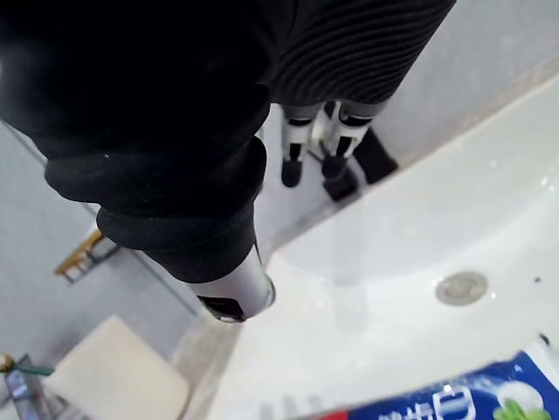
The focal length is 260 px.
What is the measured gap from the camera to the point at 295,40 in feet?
0.215

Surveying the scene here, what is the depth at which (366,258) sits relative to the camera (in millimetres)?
426

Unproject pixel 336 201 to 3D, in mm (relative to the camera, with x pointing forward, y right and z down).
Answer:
(487, 119, -36)

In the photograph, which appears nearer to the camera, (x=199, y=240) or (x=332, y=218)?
(x=199, y=240)

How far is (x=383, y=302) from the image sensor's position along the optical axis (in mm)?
382

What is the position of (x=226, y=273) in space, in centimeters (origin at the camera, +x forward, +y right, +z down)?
(8.0, -1.4, 1.6)

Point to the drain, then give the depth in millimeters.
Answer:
[461,287], 326 millimeters

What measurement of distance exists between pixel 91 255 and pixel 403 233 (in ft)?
2.086

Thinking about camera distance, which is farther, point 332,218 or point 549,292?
point 332,218

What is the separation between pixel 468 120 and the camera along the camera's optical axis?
1.254 ft

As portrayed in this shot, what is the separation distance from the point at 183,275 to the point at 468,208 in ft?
1.330

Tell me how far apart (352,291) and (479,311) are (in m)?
0.176

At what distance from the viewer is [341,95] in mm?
88

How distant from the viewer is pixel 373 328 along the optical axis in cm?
34.6

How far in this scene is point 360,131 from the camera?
12.4cm

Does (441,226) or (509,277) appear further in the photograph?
(441,226)

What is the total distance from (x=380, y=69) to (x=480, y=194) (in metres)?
0.364

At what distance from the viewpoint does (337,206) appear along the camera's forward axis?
47.0 cm
